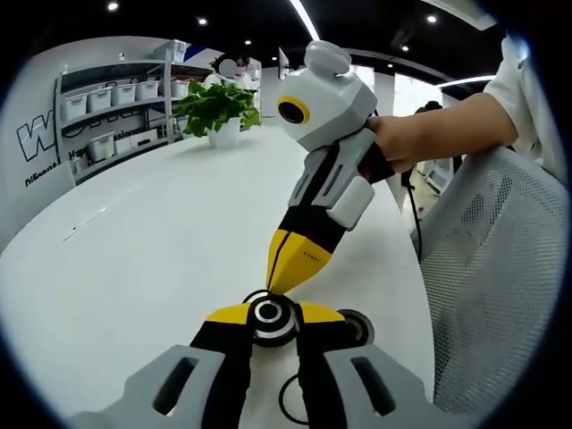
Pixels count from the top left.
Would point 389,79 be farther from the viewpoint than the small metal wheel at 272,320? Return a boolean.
true

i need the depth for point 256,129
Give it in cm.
143.3

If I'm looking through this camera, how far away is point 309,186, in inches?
6.0

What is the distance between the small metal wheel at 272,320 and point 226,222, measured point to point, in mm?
171

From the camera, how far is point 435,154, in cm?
14.1

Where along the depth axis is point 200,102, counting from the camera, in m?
0.561

